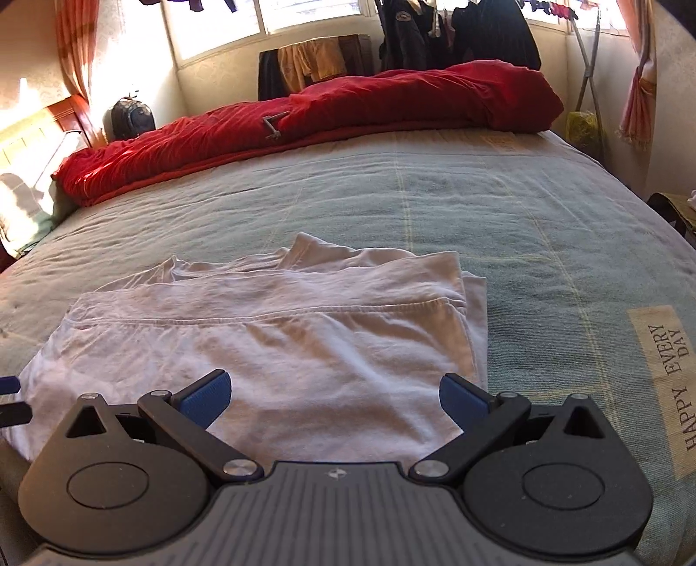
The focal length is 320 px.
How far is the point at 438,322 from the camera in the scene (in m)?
0.220

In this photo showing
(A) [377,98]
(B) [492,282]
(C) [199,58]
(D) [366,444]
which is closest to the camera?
(D) [366,444]

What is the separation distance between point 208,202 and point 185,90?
2397mm

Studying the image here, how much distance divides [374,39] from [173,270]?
6.589ft

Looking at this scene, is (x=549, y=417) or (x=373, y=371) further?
(x=373, y=371)

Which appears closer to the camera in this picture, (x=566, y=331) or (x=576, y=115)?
(x=566, y=331)

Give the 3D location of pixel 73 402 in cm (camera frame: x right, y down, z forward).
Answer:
(-23.8, 9.2, 21.0)

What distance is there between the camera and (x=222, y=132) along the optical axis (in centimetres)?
77.9

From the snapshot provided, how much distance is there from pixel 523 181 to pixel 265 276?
1.337 feet

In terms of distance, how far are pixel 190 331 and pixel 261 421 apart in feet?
0.407

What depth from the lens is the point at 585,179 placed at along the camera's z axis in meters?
0.412

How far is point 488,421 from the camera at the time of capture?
0.235 ft

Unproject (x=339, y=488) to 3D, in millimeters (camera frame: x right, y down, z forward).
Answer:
(0, 34, 52)

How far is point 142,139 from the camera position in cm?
106.1

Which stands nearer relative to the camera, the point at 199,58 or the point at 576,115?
the point at 576,115

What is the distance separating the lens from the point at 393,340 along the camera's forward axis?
0.719ft

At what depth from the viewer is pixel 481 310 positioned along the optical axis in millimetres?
229

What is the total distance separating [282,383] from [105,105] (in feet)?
6.968

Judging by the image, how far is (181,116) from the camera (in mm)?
2132

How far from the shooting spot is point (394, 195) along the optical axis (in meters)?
0.415

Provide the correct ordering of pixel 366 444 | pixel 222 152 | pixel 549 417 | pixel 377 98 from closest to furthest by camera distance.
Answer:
pixel 549 417 → pixel 366 444 → pixel 377 98 → pixel 222 152

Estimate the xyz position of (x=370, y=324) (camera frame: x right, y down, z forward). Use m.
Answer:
(0.024, 0.018, 0.230)

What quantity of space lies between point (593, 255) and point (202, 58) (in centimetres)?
284.2
